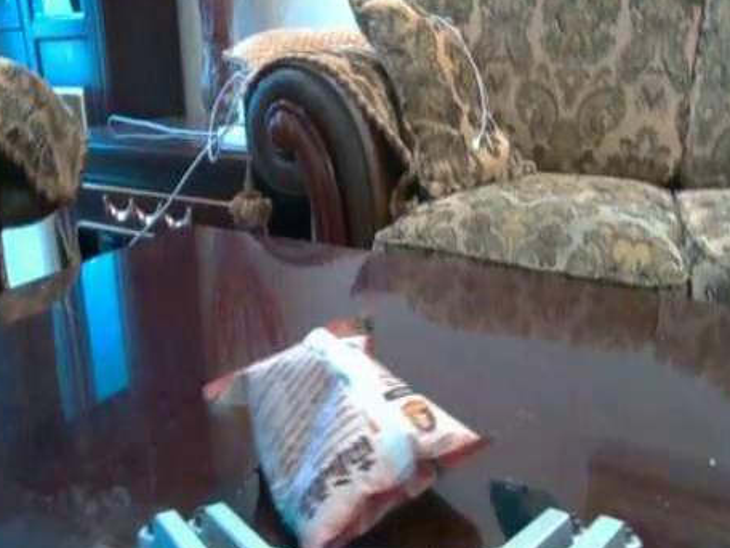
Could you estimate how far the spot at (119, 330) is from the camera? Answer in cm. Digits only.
41
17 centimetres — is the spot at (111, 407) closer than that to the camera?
no
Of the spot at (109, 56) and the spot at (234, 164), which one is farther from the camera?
spot at (109, 56)
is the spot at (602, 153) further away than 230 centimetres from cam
no
